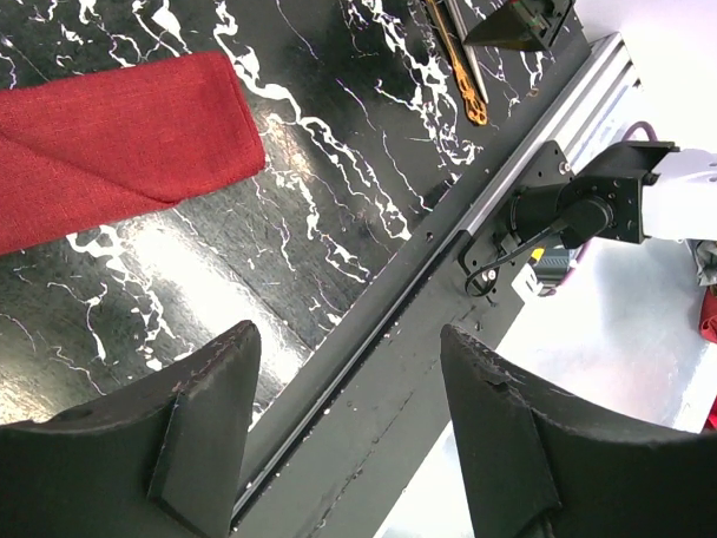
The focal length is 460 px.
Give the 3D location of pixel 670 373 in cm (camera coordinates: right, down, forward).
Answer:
(47.0, 15.7, 68.3)

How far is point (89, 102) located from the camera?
0.930 ft

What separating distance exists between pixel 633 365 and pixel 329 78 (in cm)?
55.7

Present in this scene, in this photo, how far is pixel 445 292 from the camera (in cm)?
45.2

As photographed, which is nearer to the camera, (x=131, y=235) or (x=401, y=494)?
(x=131, y=235)

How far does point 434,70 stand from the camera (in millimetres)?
445

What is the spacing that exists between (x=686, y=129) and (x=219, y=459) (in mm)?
772

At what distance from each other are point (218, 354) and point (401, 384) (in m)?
0.338

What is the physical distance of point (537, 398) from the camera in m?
0.086

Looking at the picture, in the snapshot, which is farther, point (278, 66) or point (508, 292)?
point (508, 292)

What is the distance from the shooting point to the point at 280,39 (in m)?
0.364

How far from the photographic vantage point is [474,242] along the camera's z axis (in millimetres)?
461

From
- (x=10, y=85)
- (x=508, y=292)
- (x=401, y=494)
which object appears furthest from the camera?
(x=508, y=292)

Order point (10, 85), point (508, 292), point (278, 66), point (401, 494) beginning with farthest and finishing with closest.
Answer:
point (508, 292), point (401, 494), point (278, 66), point (10, 85)

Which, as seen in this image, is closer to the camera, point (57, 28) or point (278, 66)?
point (57, 28)

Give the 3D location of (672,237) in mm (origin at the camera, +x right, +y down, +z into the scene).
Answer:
(249, -25, 360)

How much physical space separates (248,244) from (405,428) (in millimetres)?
224

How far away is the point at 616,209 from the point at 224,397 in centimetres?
36.9

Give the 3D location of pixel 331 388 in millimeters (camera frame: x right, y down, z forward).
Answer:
(-23, 103, 396)

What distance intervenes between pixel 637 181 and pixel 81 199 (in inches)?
15.25

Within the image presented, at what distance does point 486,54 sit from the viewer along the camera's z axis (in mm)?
479

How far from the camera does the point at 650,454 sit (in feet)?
0.150

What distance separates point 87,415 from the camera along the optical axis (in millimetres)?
70
